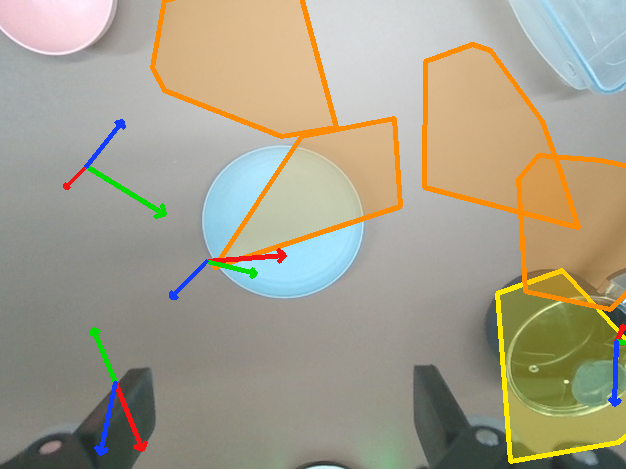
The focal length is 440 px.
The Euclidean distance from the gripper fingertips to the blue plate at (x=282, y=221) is 0.409 meters.
